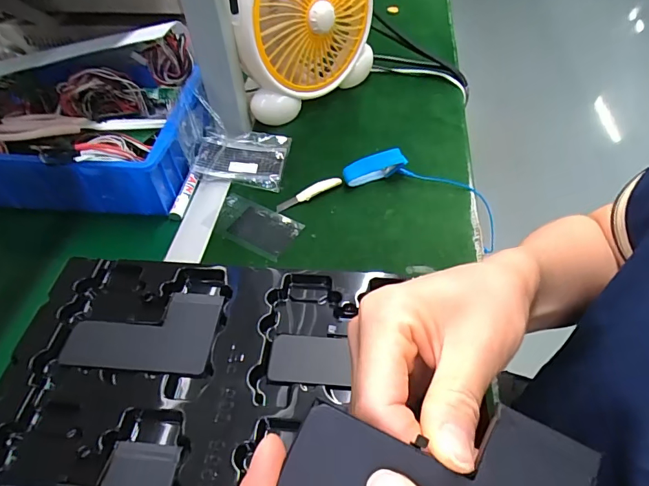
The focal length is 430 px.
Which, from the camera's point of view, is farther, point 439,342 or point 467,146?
point 467,146

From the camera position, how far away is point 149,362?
0.27m

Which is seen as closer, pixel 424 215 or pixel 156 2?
pixel 424 215

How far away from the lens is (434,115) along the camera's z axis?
611 millimetres

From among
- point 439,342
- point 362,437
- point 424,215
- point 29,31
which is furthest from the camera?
point 29,31

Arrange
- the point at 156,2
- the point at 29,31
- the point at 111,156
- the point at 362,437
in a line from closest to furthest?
the point at 362,437 < the point at 111,156 < the point at 156,2 < the point at 29,31

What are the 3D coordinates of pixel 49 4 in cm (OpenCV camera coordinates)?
(-36.4, -31.5, 56.8)

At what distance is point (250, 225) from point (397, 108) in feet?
0.95

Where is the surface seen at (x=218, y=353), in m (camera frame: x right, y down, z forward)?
(-0.066, 0.069, 0.268)

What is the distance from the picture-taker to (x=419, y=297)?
0.18 meters

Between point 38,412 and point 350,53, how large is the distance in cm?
55.7

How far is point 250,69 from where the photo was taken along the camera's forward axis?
54.6 cm

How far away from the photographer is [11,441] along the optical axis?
246 millimetres

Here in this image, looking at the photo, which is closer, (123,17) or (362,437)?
(362,437)

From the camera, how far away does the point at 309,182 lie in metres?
0.53

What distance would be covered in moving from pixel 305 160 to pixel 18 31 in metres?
0.46

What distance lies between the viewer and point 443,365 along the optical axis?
0.17 m

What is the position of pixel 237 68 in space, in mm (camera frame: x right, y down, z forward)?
(-108, -218, 534)

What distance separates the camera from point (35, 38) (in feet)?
2.04

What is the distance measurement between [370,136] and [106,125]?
0.33m

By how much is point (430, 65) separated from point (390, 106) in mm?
114

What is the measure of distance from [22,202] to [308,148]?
0.35 metres

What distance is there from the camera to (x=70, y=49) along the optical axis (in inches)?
20.41
